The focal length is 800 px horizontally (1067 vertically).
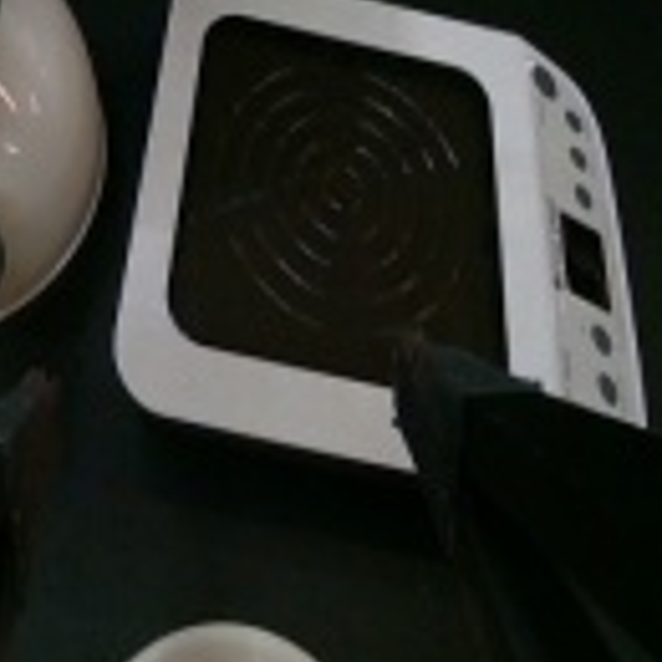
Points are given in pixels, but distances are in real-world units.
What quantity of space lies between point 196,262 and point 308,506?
7.3cm

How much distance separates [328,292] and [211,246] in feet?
0.137

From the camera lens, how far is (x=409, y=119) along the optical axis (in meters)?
0.314

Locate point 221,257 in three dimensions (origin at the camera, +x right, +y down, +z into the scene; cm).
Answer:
(-3.8, -1.9, 27.1)

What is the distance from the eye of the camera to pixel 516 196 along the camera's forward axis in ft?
1.017

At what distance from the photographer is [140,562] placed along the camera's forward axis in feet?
0.835

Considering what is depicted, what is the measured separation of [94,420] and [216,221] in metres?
0.067

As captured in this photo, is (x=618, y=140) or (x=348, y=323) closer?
(x=348, y=323)

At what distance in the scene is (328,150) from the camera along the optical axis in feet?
0.982

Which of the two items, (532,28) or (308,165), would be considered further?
(532,28)

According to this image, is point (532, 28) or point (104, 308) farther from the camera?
point (532, 28)

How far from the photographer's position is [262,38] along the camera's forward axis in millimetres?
312

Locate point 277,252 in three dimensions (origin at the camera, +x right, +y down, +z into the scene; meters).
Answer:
(-0.019, -0.021, 0.277)

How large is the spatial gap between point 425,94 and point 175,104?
100 millimetres

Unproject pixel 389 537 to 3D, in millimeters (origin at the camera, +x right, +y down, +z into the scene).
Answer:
(19, 52, 281)

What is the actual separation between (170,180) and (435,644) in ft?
0.477

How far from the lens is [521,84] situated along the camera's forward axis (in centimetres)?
33.3

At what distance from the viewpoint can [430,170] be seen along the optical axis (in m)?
0.307

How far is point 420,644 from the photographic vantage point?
10.63 inches

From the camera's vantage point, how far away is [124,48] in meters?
0.332
